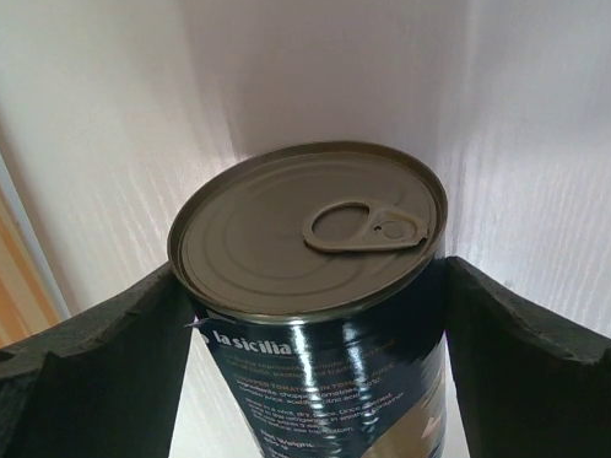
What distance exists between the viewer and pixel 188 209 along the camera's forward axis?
0.138 m

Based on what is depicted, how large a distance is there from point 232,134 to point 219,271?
2.31 inches

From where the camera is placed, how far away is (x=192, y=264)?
0.124m

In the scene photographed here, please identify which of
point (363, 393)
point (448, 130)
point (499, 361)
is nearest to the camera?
point (499, 361)

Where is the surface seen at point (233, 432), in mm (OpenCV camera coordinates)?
(-41, 118, 283)

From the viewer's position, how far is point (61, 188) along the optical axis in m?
0.186

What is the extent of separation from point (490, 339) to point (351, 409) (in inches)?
1.75

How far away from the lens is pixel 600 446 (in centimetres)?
6.4

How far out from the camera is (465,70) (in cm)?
13.7

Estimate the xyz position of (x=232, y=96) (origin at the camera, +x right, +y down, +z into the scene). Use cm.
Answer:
(-2.3, -4.2, 15.2)

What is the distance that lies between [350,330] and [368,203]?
36 mm

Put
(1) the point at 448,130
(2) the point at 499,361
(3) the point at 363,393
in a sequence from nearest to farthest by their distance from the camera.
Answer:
(2) the point at 499,361
(3) the point at 363,393
(1) the point at 448,130

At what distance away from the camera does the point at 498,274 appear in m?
0.183

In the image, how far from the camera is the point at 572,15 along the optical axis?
0.405 feet

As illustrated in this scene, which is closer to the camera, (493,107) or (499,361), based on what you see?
(499,361)

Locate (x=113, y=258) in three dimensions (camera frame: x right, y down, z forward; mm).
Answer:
(-81, 12, 206)

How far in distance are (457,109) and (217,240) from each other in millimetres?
82

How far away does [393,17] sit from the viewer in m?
0.131

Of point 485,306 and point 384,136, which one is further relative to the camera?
point 384,136

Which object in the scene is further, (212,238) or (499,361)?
(212,238)

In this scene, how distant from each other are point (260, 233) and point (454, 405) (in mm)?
166

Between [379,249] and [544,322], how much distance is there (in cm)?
4.1

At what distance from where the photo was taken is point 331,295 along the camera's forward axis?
0.111 meters
